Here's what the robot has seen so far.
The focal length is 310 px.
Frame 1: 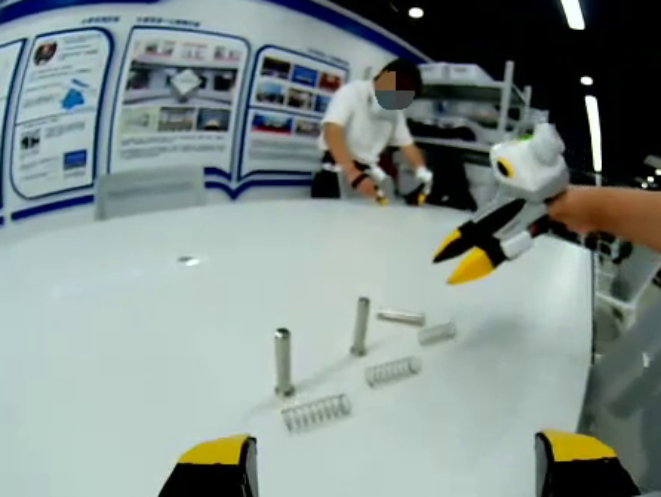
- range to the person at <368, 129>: 1.551 metres
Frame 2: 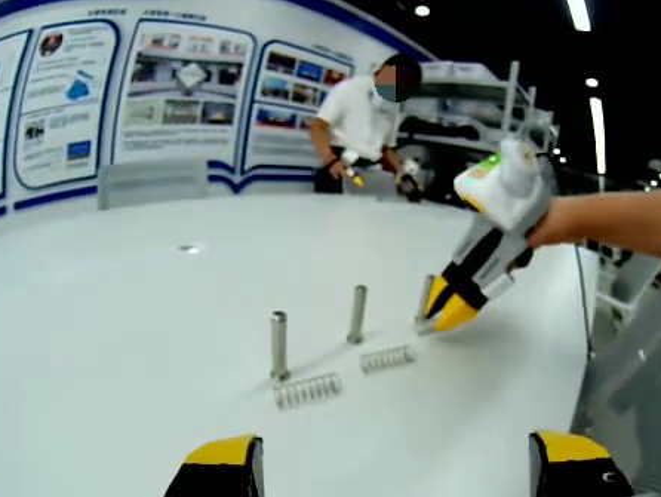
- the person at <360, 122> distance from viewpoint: 1.593 metres
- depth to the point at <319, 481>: 0.148 metres
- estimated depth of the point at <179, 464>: 0.144 metres
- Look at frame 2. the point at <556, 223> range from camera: 0.246 metres
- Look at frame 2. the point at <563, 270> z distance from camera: 0.703 metres
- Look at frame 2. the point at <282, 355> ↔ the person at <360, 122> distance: 1.571 metres
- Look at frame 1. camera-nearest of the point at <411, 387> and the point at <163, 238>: The point at <411, 387>
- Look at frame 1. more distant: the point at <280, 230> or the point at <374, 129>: The point at <374, 129>
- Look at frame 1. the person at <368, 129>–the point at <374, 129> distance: 0.039 metres
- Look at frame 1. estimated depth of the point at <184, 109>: 1.868 metres
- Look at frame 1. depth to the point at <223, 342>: 0.298 metres
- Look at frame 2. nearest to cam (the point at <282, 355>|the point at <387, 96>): The point at <282, 355>
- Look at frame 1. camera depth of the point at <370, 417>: 0.212 metres
